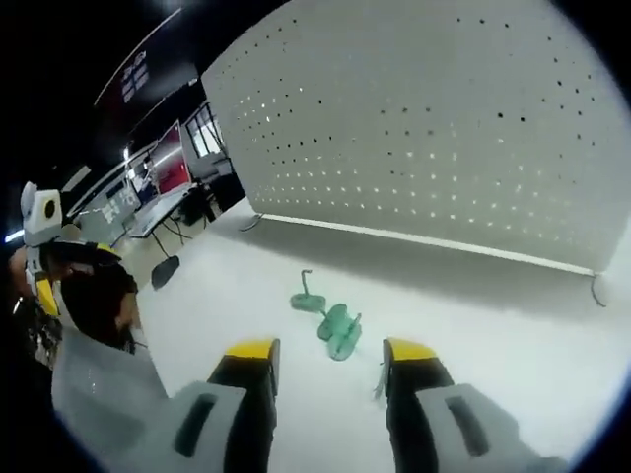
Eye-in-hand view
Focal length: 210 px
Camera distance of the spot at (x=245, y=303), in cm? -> 27.3cm
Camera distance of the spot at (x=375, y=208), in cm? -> 28.6cm
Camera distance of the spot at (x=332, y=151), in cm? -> 26.1cm
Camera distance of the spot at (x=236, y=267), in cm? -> 34.8cm
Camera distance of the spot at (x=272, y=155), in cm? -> 32.4cm
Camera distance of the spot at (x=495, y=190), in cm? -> 17.0cm
